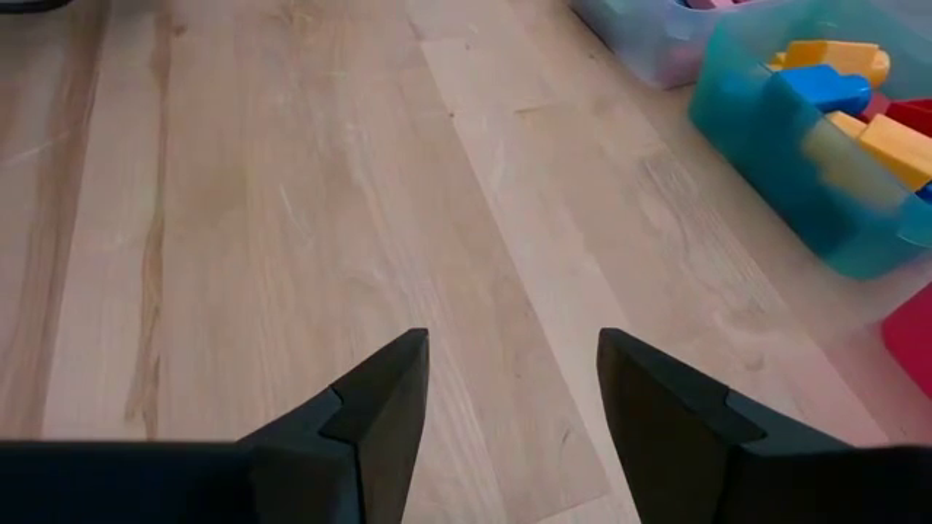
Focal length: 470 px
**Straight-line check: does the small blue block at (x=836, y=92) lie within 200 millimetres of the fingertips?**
no

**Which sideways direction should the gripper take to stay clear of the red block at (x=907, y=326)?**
left

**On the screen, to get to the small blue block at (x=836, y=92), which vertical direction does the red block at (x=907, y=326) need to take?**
up

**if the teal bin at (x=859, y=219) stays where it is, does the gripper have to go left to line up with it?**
no

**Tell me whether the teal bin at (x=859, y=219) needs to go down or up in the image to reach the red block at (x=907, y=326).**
down

